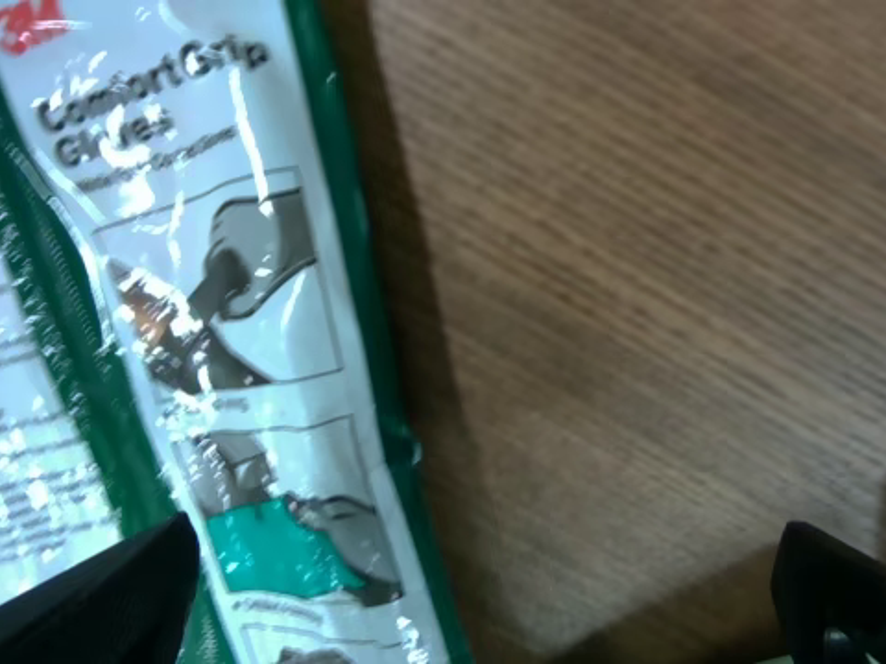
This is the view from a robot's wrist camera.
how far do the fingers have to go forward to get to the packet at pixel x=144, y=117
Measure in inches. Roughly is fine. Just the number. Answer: 2
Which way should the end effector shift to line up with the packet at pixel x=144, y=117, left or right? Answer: left
